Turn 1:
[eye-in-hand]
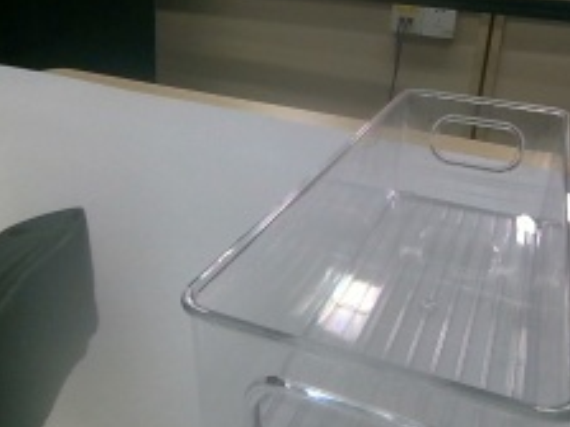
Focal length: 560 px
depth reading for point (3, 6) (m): 1.449
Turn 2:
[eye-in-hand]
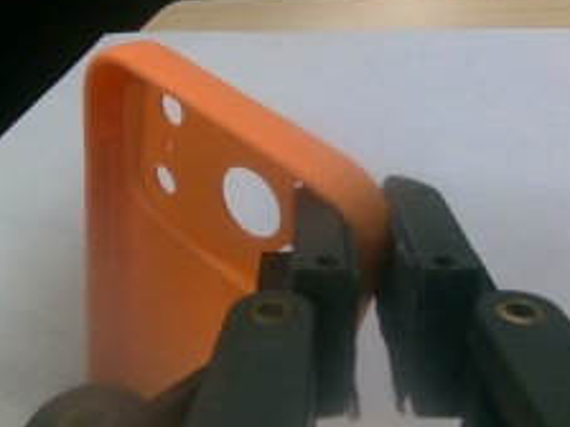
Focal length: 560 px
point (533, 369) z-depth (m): 0.058
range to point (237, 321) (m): 0.065
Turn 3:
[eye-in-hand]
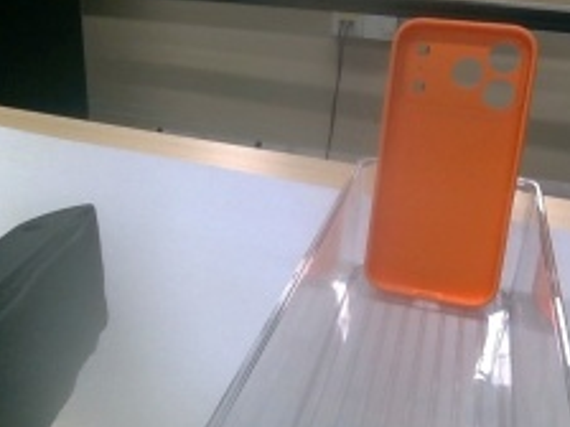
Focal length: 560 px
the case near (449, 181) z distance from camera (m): 0.302
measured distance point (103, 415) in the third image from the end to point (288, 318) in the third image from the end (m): 0.078
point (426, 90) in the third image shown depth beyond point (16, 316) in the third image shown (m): 0.229
